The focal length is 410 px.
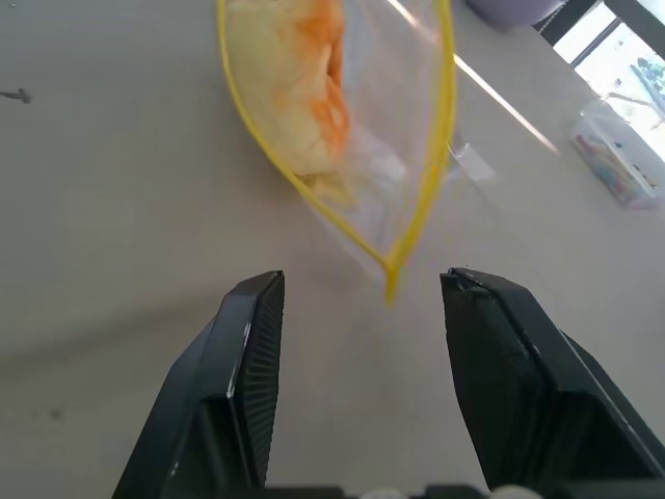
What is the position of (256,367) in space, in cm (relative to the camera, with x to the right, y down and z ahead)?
(-1.2, 2.0, 6.8)

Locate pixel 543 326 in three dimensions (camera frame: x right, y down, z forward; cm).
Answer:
(3.6, 1.3, 6.7)

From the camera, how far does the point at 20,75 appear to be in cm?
15.2

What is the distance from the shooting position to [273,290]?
0.288ft

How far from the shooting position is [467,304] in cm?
8.2

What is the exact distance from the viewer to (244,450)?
2.51 inches

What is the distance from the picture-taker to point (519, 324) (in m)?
0.068

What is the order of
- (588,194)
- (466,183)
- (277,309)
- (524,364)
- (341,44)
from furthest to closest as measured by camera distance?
(588,194), (466,183), (341,44), (277,309), (524,364)

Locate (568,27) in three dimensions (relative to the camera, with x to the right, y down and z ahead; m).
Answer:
(0.446, -0.412, 0.750)

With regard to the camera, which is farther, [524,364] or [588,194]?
[588,194]

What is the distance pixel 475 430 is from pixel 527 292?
0.028 m

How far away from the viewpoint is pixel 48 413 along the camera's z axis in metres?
0.100

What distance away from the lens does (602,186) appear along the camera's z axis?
360 millimetres

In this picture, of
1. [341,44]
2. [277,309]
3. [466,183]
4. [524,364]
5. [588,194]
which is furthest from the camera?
[588,194]

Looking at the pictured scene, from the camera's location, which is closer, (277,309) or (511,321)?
(511,321)

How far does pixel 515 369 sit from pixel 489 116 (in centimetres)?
31.5

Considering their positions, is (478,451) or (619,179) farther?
(619,179)

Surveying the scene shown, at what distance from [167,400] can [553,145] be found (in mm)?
393

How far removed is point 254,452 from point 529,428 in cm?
4.3

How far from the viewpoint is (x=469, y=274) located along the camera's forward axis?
0.295ft

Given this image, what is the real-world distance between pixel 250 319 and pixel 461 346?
0.144 ft

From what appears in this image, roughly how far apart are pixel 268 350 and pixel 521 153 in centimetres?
30.9

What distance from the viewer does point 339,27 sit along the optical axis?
12.9 cm
